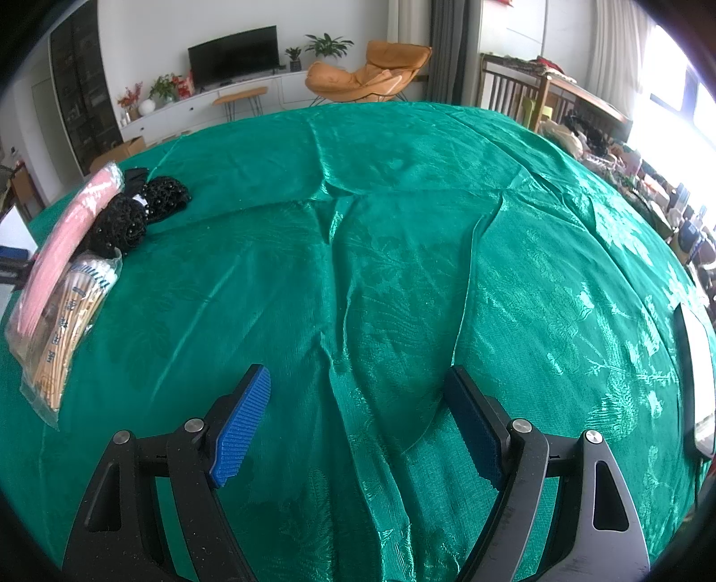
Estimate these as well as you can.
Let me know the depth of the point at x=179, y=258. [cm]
17
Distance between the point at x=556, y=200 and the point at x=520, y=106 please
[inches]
74
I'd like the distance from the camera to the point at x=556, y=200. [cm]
22
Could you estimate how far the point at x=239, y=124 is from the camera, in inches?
15
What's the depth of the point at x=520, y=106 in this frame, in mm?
1305
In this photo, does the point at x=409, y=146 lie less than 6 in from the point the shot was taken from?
no
